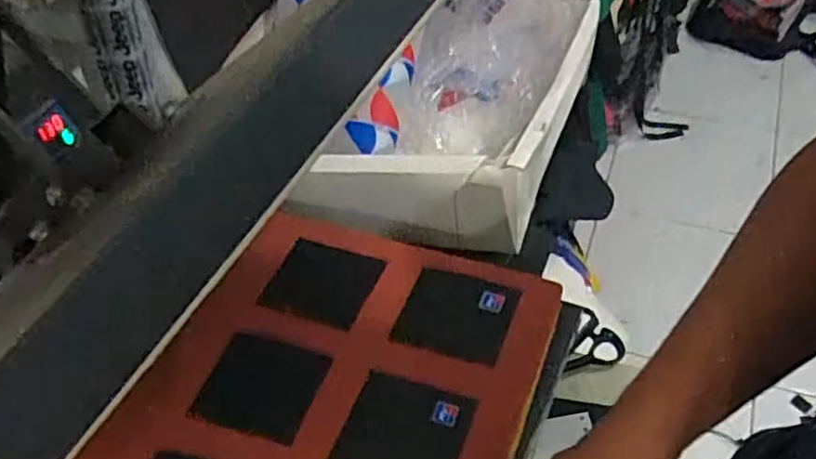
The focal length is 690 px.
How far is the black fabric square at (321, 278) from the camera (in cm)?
65.7
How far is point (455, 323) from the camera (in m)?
0.633
